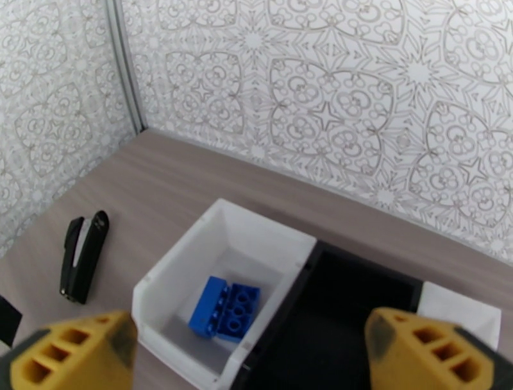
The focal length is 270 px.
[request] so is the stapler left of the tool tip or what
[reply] yes
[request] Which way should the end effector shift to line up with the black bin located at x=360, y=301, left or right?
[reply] right
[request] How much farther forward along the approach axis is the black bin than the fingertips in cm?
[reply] about 12.4 centimeters
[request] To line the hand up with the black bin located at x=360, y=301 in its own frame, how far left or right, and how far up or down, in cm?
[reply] right 11.6 centimeters, then down 13.9 centimeters
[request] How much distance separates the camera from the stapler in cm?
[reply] about 31.2 centimeters
